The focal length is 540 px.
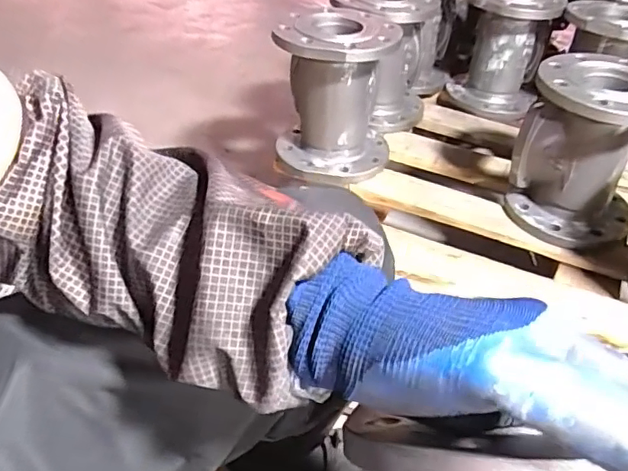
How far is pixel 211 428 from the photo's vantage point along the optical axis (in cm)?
31.4

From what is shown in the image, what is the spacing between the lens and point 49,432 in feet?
0.98

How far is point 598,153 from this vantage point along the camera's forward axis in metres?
0.71

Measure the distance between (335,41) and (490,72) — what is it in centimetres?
45.0

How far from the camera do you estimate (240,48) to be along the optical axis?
1.78 m

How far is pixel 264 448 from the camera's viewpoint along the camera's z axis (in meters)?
0.57

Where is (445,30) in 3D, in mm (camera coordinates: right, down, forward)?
(280, -435, 1134)

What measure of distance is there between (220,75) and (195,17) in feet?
1.24

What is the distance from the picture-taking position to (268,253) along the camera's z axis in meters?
0.23

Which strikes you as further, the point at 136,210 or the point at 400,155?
the point at 400,155

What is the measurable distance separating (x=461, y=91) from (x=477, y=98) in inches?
1.59

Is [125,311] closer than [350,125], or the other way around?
[125,311]

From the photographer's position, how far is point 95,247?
259mm

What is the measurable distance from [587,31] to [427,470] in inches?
36.44

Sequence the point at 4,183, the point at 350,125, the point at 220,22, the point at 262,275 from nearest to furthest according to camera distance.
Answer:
the point at 262,275 → the point at 4,183 → the point at 350,125 → the point at 220,22

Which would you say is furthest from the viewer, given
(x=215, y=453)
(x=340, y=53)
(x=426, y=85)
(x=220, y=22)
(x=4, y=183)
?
(x=220, y=22)

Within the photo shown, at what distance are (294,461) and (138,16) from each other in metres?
1.75

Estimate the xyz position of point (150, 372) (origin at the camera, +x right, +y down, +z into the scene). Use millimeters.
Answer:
(-87, 74, 299)

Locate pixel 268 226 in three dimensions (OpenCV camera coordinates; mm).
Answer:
(-18, -4, 229)

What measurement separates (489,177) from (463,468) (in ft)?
2.56

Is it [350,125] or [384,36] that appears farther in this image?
[350,125]

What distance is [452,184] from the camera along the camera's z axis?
91.6 cm

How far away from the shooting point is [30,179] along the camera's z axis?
10.55 inches
